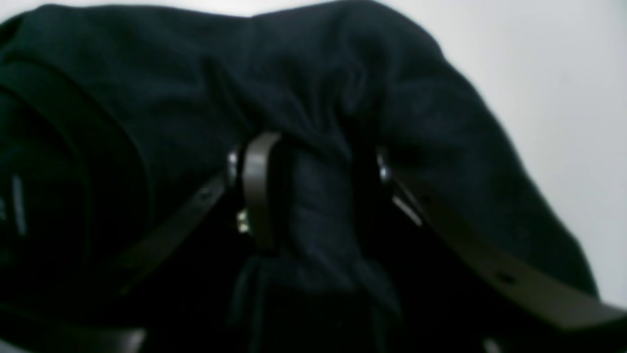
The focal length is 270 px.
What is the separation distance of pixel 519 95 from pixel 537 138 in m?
0.025

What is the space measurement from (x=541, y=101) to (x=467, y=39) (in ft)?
0.167

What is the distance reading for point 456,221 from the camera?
0.224 ft

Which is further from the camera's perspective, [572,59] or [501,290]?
[572,59]

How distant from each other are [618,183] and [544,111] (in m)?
0.050

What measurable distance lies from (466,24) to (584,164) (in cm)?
9.6

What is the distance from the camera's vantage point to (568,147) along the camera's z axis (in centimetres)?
13.4

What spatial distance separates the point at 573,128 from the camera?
0.453 feet

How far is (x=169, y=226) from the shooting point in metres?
0.069

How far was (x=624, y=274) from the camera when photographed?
11.8 cm

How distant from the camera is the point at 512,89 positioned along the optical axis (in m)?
0.141

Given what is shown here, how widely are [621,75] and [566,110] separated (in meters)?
0.051

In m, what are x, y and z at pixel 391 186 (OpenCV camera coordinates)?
(0.024, 0.003, 0.085)

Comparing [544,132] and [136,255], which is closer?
[136,255]

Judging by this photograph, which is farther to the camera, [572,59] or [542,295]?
[572,59]

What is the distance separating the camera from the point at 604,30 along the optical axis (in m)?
0.159

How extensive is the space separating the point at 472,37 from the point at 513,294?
150mm

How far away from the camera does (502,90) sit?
0.140 metres

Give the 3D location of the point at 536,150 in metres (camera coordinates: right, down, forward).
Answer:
(0.111, -0.013, 0.132)

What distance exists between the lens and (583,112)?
141 millimetres

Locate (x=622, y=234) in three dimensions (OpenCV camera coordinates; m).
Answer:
(0.146, 0.027, 0.124)
